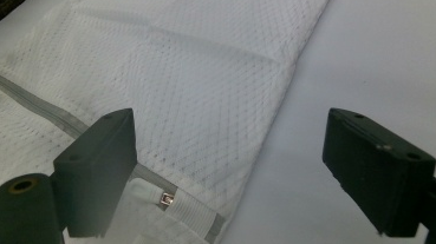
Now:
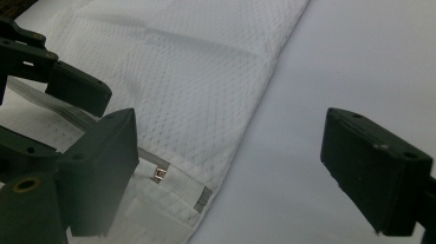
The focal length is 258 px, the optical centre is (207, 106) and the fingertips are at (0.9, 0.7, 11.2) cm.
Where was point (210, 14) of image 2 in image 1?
[220, 12]
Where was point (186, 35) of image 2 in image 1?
[193, 36]
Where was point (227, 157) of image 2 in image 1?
[241, 178]
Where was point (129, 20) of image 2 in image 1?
[131, 17]
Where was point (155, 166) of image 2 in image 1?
[161, 190]
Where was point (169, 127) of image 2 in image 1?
[176, 143]
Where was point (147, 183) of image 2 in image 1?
[151, 209]
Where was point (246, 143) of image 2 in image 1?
[262, 162]
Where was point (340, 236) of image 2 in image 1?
out of view
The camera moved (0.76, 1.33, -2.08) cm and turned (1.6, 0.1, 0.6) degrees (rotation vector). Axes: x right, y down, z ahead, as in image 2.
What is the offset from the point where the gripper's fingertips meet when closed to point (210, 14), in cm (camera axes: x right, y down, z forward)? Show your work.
Same point in image 1: (220, 12)
Lens distortion: small
Corrected for the turn = (220, 12) rotated by (-1.6, -0.1, -0.6) degrees = (218, 20)
Parallax in x = 218 - 210 = 8 px, too small to triangulate
Estimated depth ≈ 27.5 cm
Right of the camera = (x - centre x) * depth / focal length = (210 - 207) * 27.5 / 258 = 0.3 cm
Down from the camera = (y - centre y) * depth / focal length = (14 - 106) * 27.5 / 258 = -9.8 cm
Offset = (right, down, depth) - fingertips = (0.3, -9.8, 27.5) - (0.9, 0.7, 11.2) = (-0.6, -10.5, 16.3) cm
Between the fingers? no
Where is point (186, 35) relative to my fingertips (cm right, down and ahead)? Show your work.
Same point in image 1: (193, 36)
Lens distortion: small
Corrected for the turn = (193, 36) rotated by (-1.6, -0.1, -0.6) degrees = (192, 44)
Parallax in y = 44 - 35 = 9 px, too small to triangulate
Estimated depth ≈ 26.4 cm
Right of the camera = (x - centre x) * depth / focal length = (186 - 207) * 26.4 / 258 = -2.1 cm
Down from the camera = (y - centre y) * depth / focal length = (35 - 106) * 26.4 / 258 = -7.3 cm
Offset = (right, down, depth) - fingertips = (-2.1, -7.3, 26.4) - (0.9, 0.7, 11.2) = (-3.0, -8.0, 15.2) cm
Between the fingers? no
